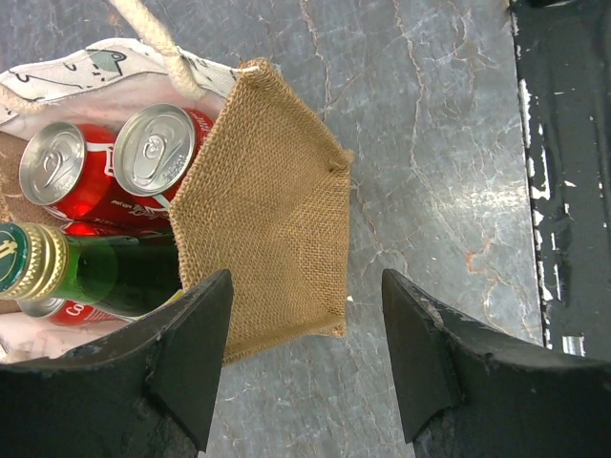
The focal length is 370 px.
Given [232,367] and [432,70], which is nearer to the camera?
[432,70]

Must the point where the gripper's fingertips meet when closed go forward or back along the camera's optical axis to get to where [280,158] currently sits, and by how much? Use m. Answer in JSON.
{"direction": "forward", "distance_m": 0.047}

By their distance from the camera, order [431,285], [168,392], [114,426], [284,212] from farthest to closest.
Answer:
[431,285] → [284,212] → [168,392] → [114,426]

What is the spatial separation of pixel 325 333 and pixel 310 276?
0.056 m

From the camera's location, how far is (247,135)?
0.539ft

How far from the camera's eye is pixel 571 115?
24.2cm

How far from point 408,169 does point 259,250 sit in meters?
0.142

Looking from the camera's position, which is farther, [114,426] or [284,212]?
[284,212]

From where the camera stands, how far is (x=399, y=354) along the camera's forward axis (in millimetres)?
120

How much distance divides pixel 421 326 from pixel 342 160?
18.3 centimetres

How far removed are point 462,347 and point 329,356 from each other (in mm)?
212

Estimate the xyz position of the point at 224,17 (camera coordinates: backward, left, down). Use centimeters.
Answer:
(-34.2, 8.0, -19.5)

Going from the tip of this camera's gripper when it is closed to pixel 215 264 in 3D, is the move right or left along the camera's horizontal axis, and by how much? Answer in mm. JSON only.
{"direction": "left", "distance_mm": 37}

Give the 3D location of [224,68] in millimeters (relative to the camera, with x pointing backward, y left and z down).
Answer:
(-147, 34, -63)

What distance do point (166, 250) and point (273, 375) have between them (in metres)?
0.151

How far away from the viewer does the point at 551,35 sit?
0.823 feet

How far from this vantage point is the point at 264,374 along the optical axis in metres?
0.288

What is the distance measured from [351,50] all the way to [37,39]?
374 millimetres

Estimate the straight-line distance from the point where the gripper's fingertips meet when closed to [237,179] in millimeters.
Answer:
53

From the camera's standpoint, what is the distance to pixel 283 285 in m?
0.202

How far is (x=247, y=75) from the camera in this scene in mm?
143

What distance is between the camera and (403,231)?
0.880 ft

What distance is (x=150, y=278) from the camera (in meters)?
0.174

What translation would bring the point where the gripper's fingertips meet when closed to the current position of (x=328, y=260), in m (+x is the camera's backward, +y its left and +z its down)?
(-0.106, -0.014, 0.003)

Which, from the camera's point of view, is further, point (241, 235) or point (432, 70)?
point (432, 70)

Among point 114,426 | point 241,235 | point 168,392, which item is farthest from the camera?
point 241,235

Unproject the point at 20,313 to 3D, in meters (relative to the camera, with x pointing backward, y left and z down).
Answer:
(-0.231, 0.182, 0.053)
